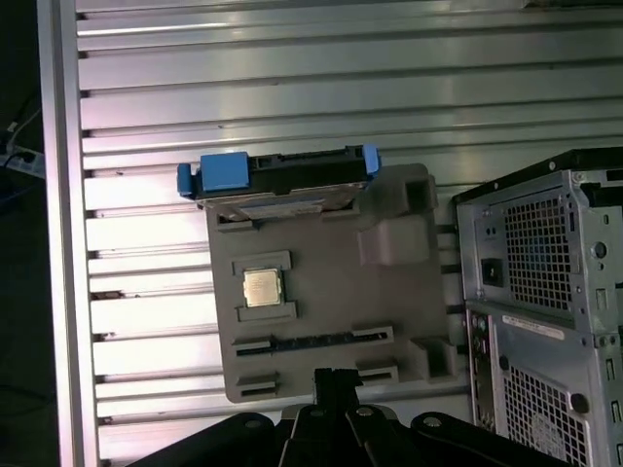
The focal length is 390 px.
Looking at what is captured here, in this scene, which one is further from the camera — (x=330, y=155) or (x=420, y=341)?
(x=420, y=341)

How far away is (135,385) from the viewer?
0.368m

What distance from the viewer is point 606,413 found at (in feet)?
0.666

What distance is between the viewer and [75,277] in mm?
370

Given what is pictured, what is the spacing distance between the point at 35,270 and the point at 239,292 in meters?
1.126

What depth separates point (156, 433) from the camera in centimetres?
36.6

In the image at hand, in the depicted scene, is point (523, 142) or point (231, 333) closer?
point (231, 333)

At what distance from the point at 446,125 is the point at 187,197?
0.916ft

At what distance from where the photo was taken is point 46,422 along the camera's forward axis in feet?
3.814

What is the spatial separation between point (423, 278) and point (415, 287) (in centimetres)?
1.2

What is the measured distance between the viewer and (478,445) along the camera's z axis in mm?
97

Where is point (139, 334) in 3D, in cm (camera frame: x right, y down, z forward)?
(-16.5, 9.2, 37.1)

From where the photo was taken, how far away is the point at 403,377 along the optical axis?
36.4 centimetres

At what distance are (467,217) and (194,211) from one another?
0.264 metres

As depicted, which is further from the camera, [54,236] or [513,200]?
[54,236]

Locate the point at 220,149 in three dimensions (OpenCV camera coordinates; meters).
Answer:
(-0.088, -0.089, 0.380)

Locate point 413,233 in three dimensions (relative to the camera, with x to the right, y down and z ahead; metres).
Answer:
(0.062, -0.004, 0.232)

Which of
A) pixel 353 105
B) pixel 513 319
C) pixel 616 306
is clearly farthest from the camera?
pixel 353 105

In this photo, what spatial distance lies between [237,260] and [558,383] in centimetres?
26.1

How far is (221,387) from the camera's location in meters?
0.370

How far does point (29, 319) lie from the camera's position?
3.832 ft

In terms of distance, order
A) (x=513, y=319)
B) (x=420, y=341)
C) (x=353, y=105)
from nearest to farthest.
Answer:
(x=513, y=319)
(x=420, y=341)
(x=353, y=105)

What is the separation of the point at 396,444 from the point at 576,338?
0.596 ft
